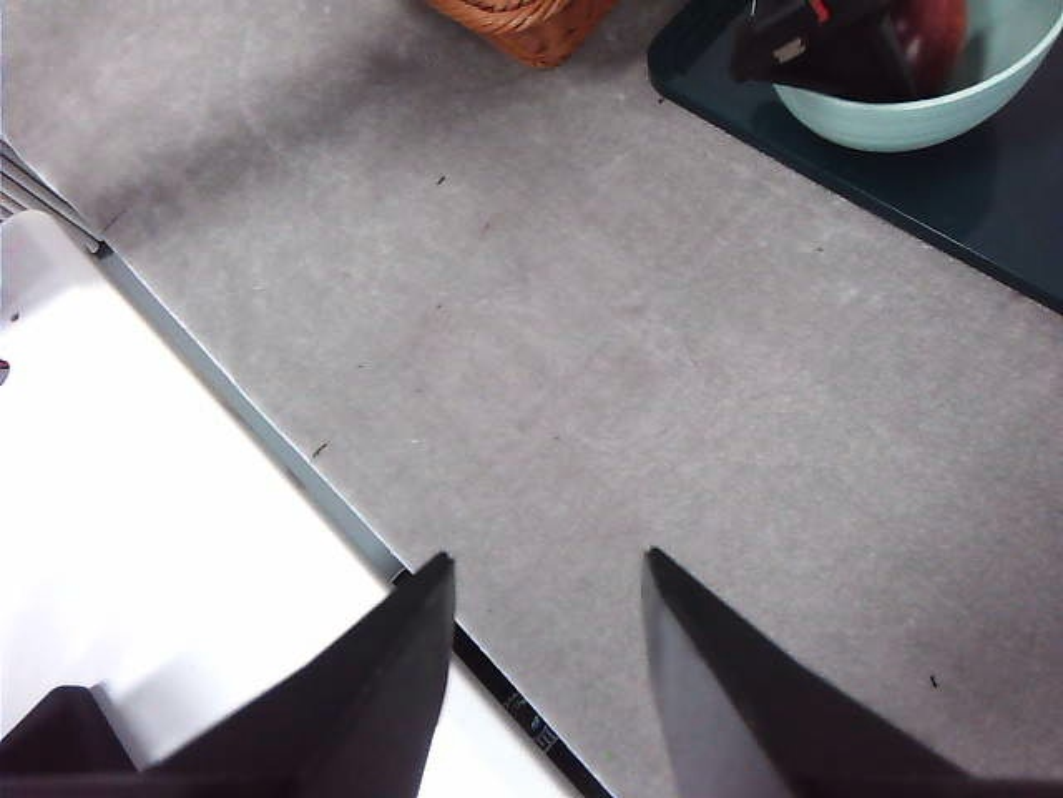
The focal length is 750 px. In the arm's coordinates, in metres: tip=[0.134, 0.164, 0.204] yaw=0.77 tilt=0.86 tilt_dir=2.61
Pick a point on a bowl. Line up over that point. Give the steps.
Bowl: pixel (1014, 34)
Where the gripper would land: (685, 678)
Offset right in the picture: about 0.157 m
Offset up in the picture: about 0.246 m
Picture right, in the arm's axes = (cos(yaw), sin(yaw)) = (cos(0.77), sin(0.77)) = (0.718, 0.696)
Picture up, in the arm's axes = (-sin(yaw), cos(yaw)) = (-0.696, 0.718)
Move = offset right * picture right + offset up * picture up = 0.157 * (0.718, 0.696) + 0.246 * (-0.696, 0.718) = (-0.058, 0.286) m
Goal = tip + move = (0.134, 0.164) + (-0.058, 0.286) = (0.076, 0.450) m
Distance to move = sqrt((-0.058)^2 + 0.286^2) = 0.292 m
Already lined up (within 0.02 m)? 0.292 >= 0.02, so no
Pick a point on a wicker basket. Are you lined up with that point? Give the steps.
Wicker basket: pixel (540, 32)
Where the gripper would land: (685, 678)
Offset right in the picture: about -0.043 m
Offset up in the picture: about 0.293 m
Picture right, in the arm's axes = (cos(yaw), sin(yaw)) = (cos(0.77), sin(0.77)) = (0.718, 0.696)
Picture up, in the arm's axes = (-sin(yaw), cos(yaw)) = (-0.696, 0.718)
Move = offset right * picture right + offset up * picture up = -0.043 * (0.718, 0.696) + 0.293 * (-0.696, 0.718) = (-0.235, 0.180) m
Goal = tip + move = (0.134, 0.164) + (-0.235, 0.180) = (-0.101, 0.344) m
Distance to move = sqrt((-0.235)^2 + 0.180^2) = 0.296 m
Lined up (within 0.02 m)? 0.296 >= 0.02, so no
